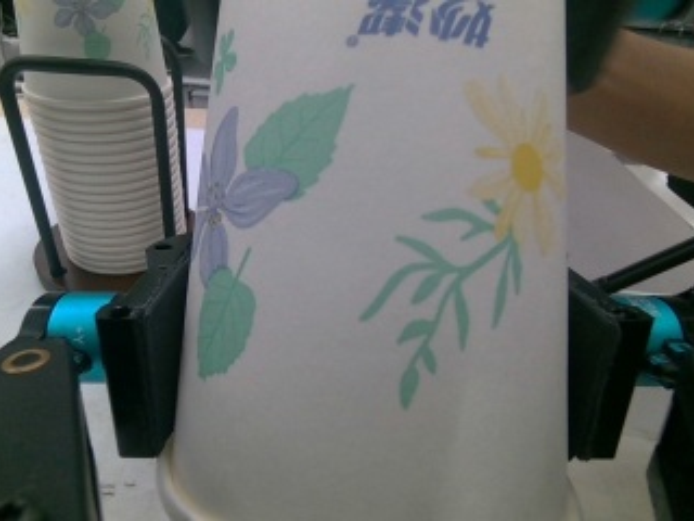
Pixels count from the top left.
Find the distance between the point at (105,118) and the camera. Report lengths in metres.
0.210 m
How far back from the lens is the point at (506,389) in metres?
0.065 m
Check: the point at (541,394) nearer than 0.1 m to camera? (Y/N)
Y
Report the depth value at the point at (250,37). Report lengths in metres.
0.067 m
